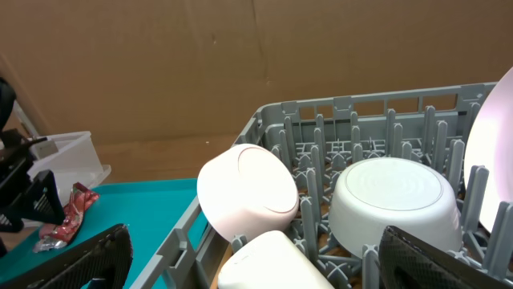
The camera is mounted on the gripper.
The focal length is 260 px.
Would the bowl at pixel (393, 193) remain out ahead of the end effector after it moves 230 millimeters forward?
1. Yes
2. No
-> 2
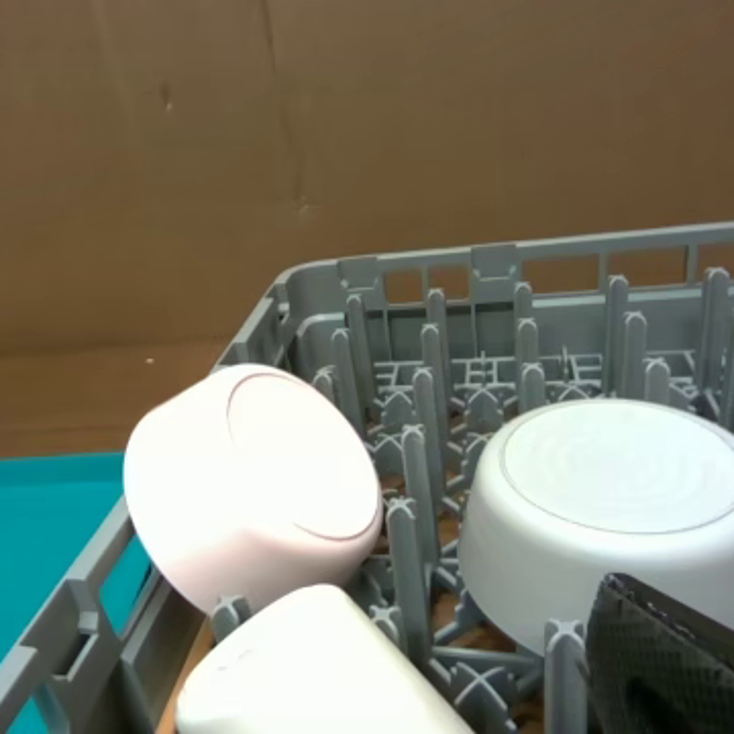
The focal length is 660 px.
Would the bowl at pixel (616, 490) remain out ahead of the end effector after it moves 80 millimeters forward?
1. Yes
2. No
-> 1
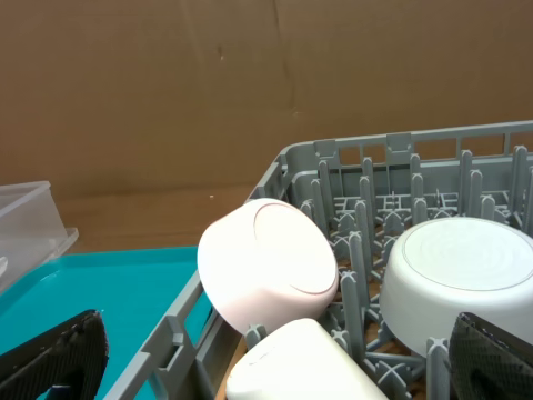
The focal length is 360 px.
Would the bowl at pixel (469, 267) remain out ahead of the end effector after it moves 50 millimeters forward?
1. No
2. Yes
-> 2
